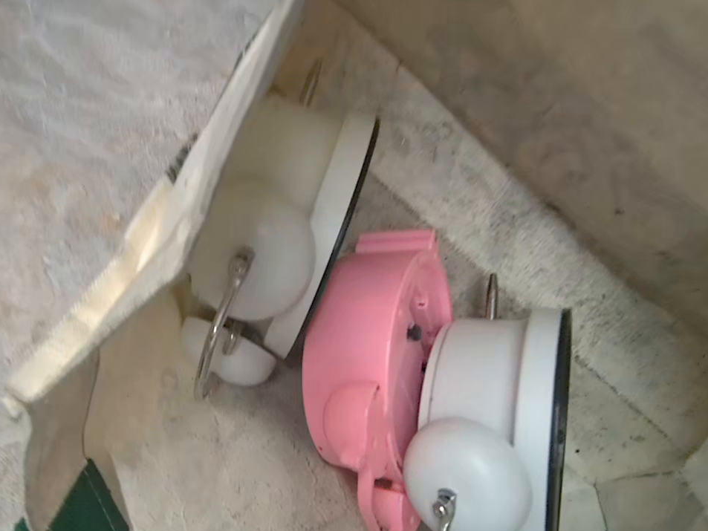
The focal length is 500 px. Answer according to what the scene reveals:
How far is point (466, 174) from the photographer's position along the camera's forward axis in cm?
30.2

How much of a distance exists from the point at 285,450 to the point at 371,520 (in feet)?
0.194

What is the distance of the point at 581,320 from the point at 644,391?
2.01 inches

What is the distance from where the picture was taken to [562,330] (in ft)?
0.787

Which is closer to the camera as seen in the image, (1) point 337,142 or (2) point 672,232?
(1) point 337,142

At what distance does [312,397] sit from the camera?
224 millimetres

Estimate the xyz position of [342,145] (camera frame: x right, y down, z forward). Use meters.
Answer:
(-0.007, -0.046, 0.214)

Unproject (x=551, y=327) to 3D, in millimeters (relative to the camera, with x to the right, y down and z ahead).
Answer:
(83, 26, 238)

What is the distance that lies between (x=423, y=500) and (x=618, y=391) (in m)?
0.162

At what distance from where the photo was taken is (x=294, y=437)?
0.887 ft

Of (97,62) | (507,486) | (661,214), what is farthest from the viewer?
(97,62)

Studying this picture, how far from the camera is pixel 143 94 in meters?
0.334

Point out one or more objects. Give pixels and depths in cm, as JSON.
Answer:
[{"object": "white twin-bell clock", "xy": [493, 388], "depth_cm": 23.0}]

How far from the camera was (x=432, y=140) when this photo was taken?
299mm

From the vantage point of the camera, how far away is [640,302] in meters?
0.310

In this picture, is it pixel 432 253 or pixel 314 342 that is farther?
pixel 432 253

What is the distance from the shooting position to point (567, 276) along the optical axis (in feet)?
1.019

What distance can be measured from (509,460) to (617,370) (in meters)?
0.140
